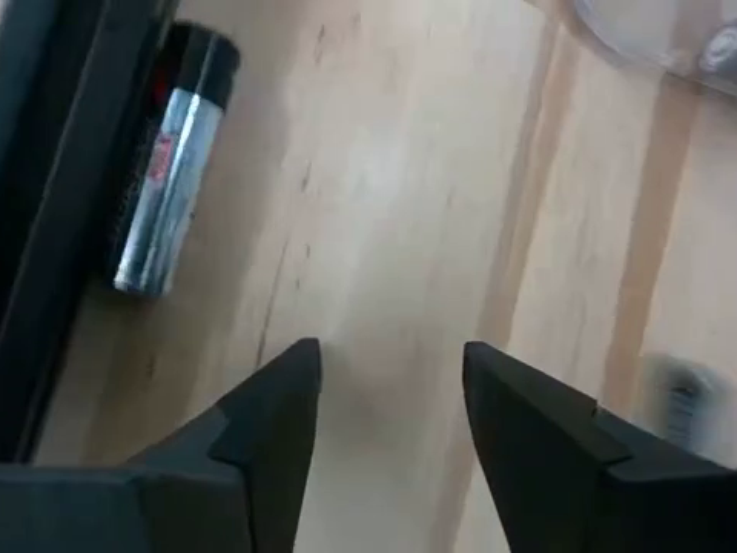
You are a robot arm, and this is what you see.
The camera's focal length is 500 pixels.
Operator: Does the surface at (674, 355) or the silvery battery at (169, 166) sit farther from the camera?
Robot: The surface at (674, 355) is the more distant one.
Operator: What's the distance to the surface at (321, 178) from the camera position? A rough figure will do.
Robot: It's 11 cm away.
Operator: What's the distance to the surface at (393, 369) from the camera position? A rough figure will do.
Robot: The surface at (393, 369) sits about 11 cm away.
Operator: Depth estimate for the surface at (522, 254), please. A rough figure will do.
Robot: Maybe 13 cm.
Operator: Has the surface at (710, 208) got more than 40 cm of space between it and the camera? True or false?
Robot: False
